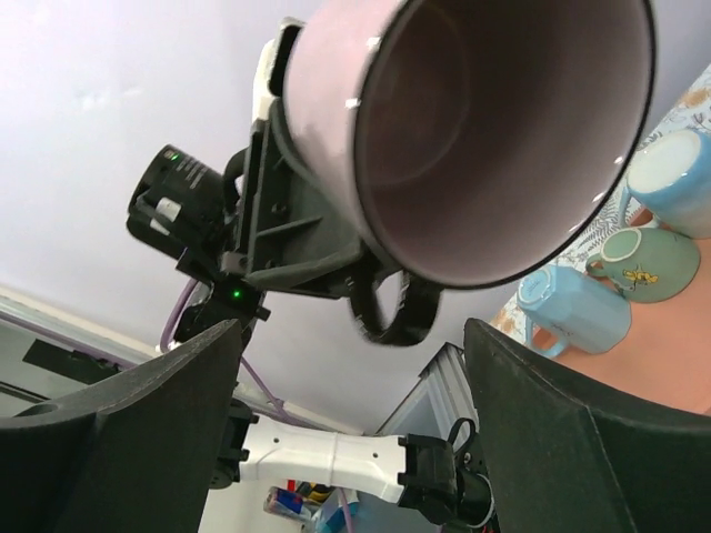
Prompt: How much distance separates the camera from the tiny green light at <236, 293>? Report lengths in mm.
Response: 328 millimeters

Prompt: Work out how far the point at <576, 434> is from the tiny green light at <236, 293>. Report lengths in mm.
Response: 285 millimeters

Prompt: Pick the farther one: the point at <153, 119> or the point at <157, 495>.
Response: The point at <153, 119>

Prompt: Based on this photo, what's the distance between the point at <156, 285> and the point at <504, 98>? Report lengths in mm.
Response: 719 millimeters

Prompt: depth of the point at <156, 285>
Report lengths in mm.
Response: 752 millimeters

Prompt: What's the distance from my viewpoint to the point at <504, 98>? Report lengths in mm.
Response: 163 millimeters

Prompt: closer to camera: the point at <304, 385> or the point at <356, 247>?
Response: The point at <356, 247>

